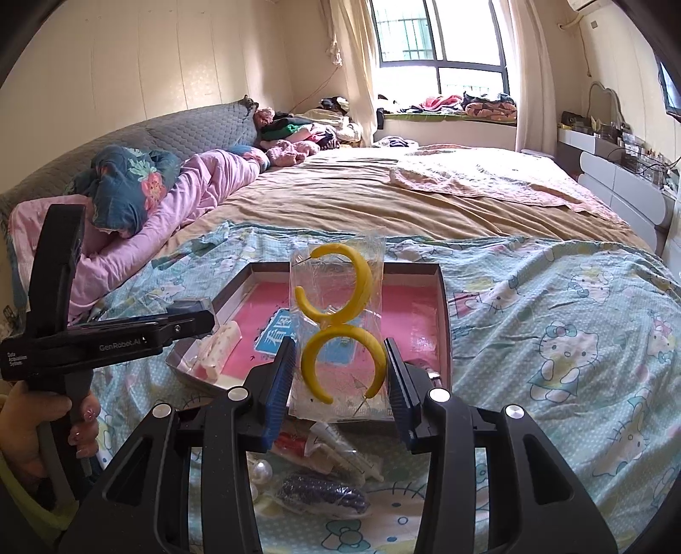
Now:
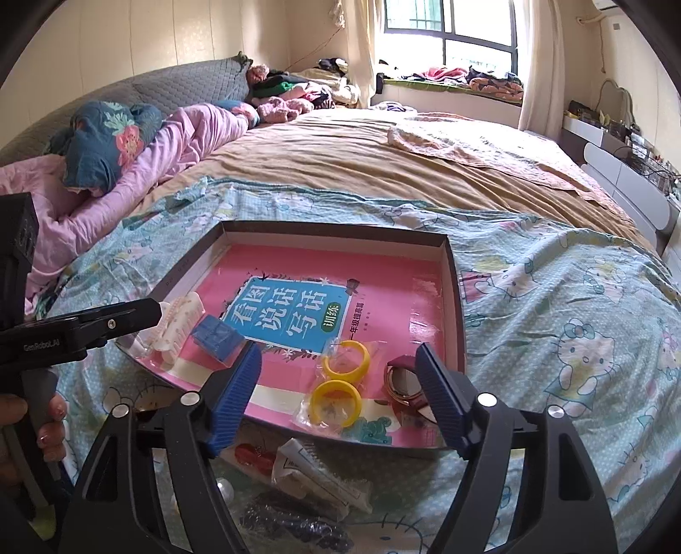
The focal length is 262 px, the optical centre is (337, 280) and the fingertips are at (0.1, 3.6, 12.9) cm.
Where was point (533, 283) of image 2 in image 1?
[517, 296]
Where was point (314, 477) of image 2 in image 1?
[338, 449]
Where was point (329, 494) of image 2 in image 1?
[349, 463]
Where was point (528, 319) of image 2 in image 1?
[511, 325]
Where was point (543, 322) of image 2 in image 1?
[526, 327]
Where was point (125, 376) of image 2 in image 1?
[171, 391]
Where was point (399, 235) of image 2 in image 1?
[401, 268]
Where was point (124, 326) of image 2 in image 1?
[188, 331]
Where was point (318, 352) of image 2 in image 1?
[338, 362]
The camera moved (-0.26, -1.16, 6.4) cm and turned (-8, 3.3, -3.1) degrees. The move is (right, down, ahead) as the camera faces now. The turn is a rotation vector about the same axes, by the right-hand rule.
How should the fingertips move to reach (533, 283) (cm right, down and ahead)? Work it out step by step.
In image 1: (517, 296)
Lens distortion: too large to triangulate
Depth by eye ≈ 24.0 cm
Right of the camera ≈ 22.5 cm
Down from the camera ≈ 0.4 cm
Offset = (right, down, depth) − fingertips = (22.5, 0.4, 24.0) − (0.1, 3.6, 12.9) = (22.4, -3.2, 11.1) cm
Is that point where the fingertips would close? no
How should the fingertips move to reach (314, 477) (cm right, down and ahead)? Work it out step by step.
In image 1: (338, 449)
Lens distortion: too large to triangulate
Depth by eye ≈ 11.9 cm
Right of the camera ≈ -1.3 cm
Down from the camera ≈ 11.3 cm
Offset = (right, down, depth) − fingertips = (-1.3, 11.3, 11.9) − (0.1, 3.6, 12.9) = (-1.4, 7.7, -1.0) cm
Is that point where the fingertips would close? no
